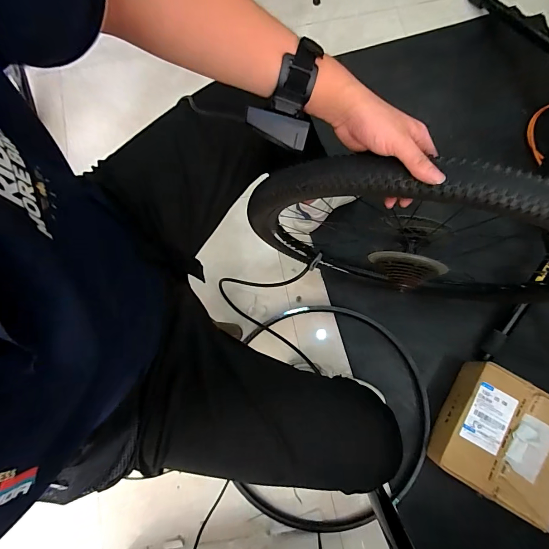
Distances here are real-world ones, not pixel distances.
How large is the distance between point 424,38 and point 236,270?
109.9 cm

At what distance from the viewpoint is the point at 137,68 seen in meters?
1.270

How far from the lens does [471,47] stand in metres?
1.165

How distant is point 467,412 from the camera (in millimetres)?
756

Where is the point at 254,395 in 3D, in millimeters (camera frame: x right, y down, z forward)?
(-24, 160, 444)

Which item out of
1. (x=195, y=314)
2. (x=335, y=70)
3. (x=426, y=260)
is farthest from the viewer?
(x=426, y=260)

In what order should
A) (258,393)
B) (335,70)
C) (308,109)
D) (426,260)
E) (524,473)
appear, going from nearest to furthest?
(335,70) < (308,109) < (258,393) < (426,260) < (524,473)

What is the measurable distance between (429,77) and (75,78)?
4.142 ft

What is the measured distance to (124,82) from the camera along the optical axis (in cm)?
128.3

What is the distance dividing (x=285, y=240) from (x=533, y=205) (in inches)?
20.11

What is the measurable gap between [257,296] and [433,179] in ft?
2.364

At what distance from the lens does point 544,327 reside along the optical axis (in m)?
0.914

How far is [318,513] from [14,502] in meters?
0.842

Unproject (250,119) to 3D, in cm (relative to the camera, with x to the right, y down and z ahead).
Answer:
(-2.3, -16.4, 36.3)

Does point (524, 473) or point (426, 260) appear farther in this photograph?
point (524, 473)

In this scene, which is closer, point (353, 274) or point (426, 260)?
point (426, 260)

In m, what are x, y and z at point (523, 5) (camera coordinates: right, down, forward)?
(0.958, -1.029, 1.214)

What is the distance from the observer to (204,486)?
98.1 cm

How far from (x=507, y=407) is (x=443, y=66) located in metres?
1.155

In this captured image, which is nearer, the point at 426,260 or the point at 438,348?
the point at 426,260

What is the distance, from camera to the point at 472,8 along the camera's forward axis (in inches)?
47.92

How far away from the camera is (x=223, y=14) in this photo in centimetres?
30.0

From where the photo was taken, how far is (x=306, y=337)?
963mm
